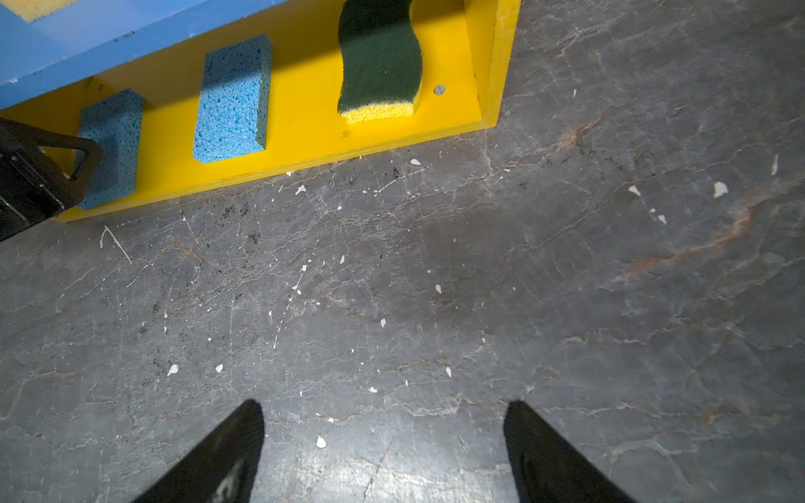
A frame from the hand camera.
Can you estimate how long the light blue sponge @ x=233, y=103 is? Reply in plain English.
Approximately 4.8 inches.
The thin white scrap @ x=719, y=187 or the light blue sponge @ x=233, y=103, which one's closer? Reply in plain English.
The thin white scrap is in front.
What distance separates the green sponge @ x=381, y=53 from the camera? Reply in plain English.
Depth: 9.3 inches.
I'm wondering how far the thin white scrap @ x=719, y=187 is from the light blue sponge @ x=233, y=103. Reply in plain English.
They're about 15.6 inches apart.
